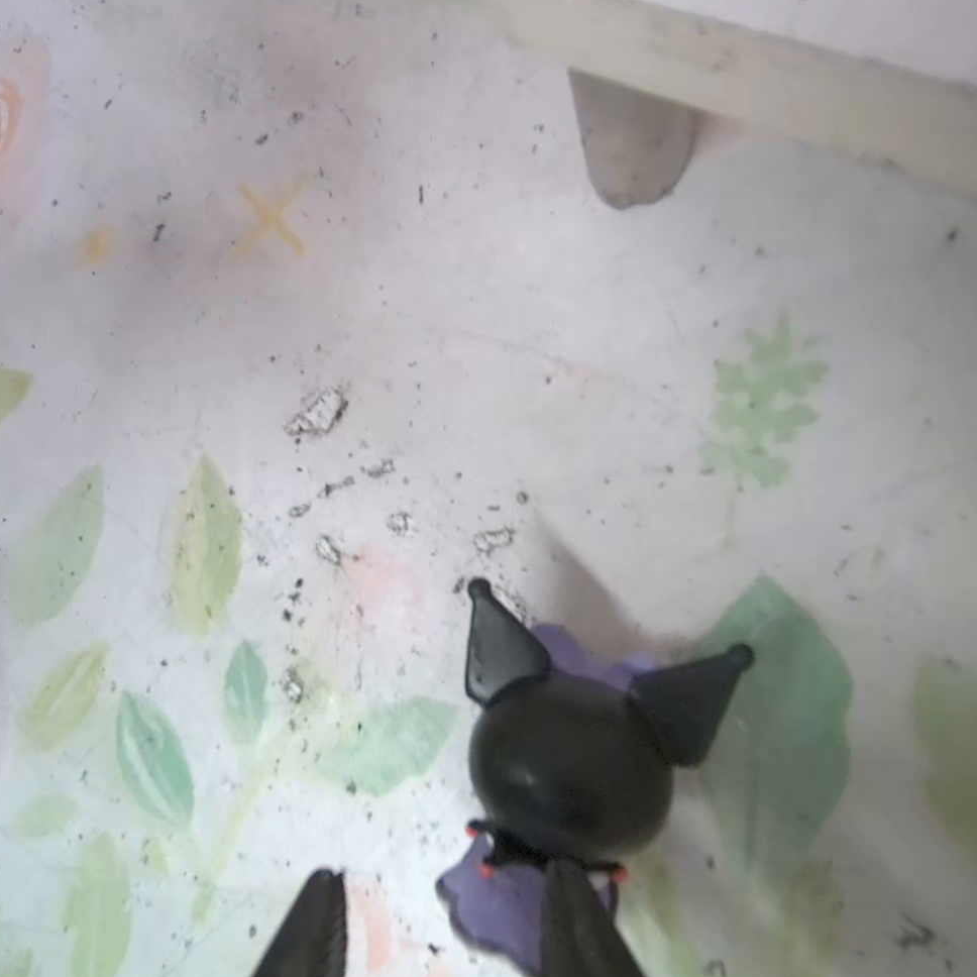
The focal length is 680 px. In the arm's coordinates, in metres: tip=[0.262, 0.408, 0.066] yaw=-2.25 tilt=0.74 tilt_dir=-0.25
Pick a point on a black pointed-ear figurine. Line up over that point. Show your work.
Black pointed-ear figurine: pixel (578, 748)
Spot straight below the gripper: (489, 852)
Error right in the image ≈ 0.017 m
Error up in the image ≈ 0.017 m
Image right, in the arm's axes = (cos(yaw), sin(yaw)) = (cos(-2.25), sin(-2.25)) = (-0.628, -0.778)
Image up, in the arm's axes = (-sin(yaw), cos(yaw)) = (0.778, -0.628)
Move = error right · image right + error up · image up = 0.017 · (-0.628, -0.778) + 0.017 · (0.778, -0.628) = (0.003, -0.024) m
Goal = tip + move = (0.262, 0.408) + (0.003, -0.024) = (0.265, 0.384) m
Length of the move = √(0.003² + (-0.024)²) = 0.024 m
Lined up before the move (within 0.02 m)? 0.024 ≥ 0.02, so no
